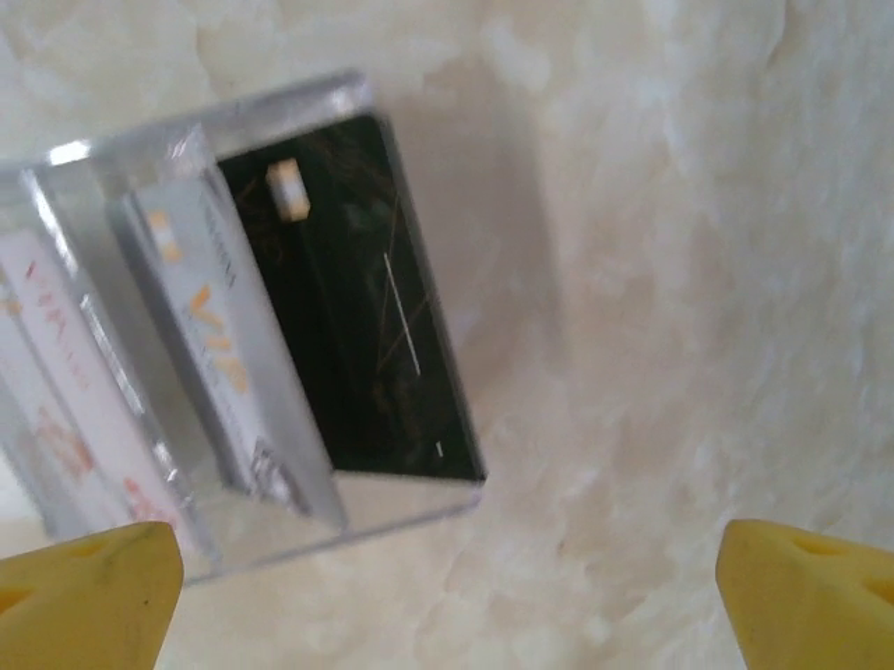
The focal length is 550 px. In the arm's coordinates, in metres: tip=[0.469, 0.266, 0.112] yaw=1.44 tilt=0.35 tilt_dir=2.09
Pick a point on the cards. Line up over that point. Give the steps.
Cards: pixel (210, 327)
Going straight down, the gripper lands at: (397, 443)
Gap right in the image ≈ -0.041 m
Gap up in the image ≈ 0.029 m
Image right, in the arm's axes = (cos(yaw), sin(yaw)) = (cos(1.44), sin(1.44)) = (0.130, 0.991)
Image up, in the arm's axes = (-sin(yaw), cos(yaw)) = (-0.991, 0.130)
Move = gap right × image right + gap up × image up = -0.041 × (0.130, 0.991) + 0.029 × (-0.991, 0.130) = (-0.034, -0.037) m
Goal = tip + move = (0.469, 0.266) + (-0.034, -0.037) = (0.435, 0.229) m
Length of the move = √((-0.034)² + (-0.037)²) = 0.050 m
Lined up to begin with (within 0.02 m)? 0.050 ≥ 0.02, so no
